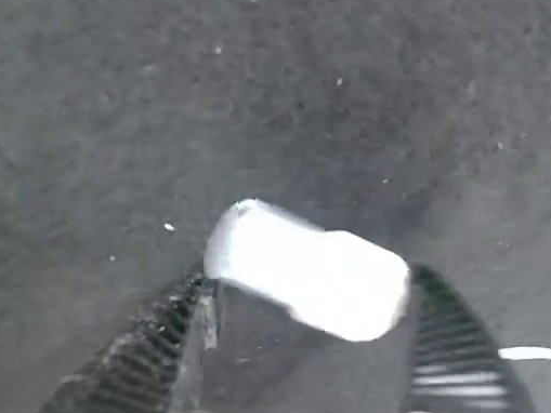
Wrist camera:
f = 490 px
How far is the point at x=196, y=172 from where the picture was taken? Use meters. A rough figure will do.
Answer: 0.10 m
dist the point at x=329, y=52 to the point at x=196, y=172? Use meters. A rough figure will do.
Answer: 0.04 m
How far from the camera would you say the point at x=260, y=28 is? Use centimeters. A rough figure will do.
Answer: 9 cm
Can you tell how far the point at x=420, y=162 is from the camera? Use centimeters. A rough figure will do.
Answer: 12 cm
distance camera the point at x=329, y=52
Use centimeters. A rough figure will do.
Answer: 10 cm
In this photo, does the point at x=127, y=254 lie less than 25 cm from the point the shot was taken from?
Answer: Yes
